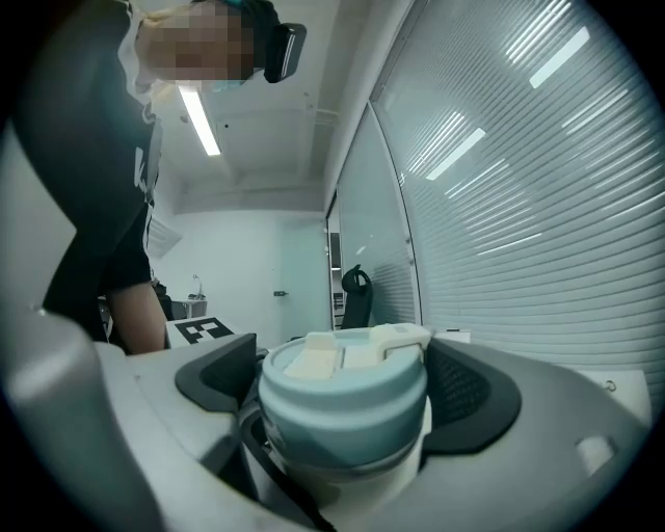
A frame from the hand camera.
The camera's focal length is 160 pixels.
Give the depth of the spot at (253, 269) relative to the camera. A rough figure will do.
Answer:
2.4 metres
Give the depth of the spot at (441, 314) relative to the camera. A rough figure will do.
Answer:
0.5 metres
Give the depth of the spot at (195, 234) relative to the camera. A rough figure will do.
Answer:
2.4 metres
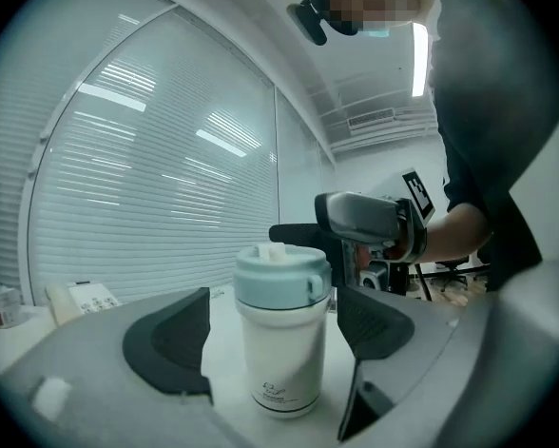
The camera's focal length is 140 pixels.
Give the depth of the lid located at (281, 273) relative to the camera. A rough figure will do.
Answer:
0.1 metres
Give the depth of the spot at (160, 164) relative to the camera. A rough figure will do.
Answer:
0.4 metres
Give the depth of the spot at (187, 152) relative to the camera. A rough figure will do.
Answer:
0.5 metres
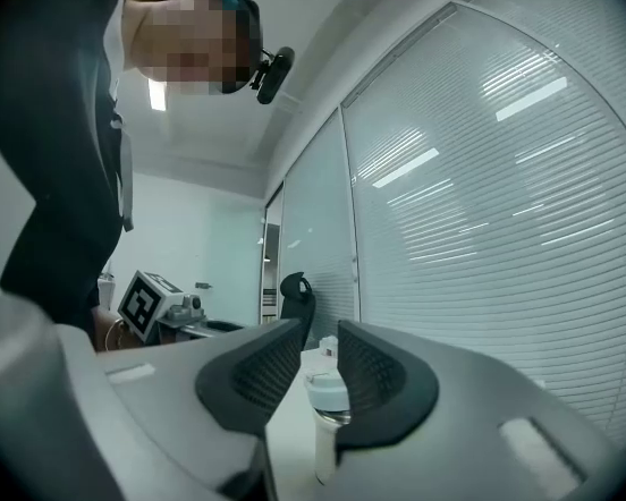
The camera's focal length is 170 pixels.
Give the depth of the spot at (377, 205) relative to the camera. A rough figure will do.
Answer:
0.7 metres
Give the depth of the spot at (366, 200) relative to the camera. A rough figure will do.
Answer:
0.8 metres
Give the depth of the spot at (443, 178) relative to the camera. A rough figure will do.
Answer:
0.5 metres
